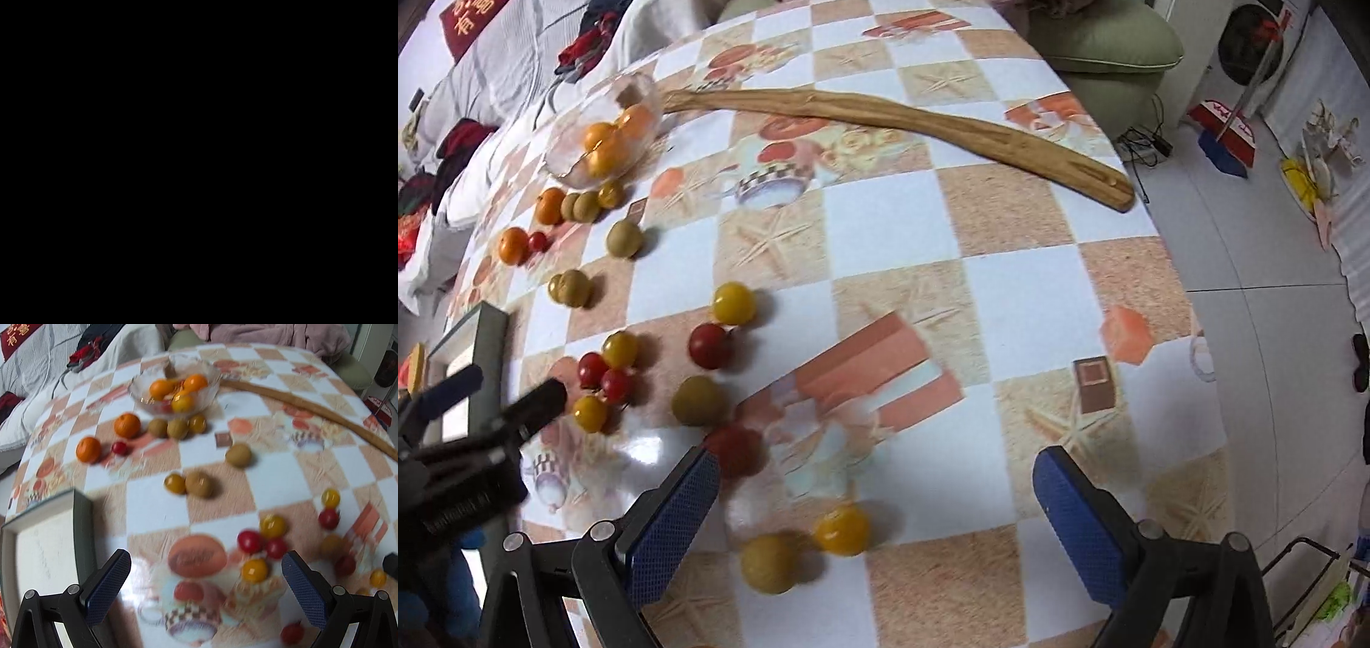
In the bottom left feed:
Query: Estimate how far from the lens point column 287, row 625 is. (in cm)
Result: Approximately 11 cm.
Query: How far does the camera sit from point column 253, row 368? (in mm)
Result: The depth is 294 mm.
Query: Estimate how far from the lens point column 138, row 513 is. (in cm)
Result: Maybe 18 cm.
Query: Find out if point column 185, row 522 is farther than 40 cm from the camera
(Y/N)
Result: N
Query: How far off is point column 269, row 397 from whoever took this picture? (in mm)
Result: Point column 269, row 397 sits about 246 mm away.
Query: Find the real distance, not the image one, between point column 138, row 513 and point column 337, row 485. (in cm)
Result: 23 cm or so.
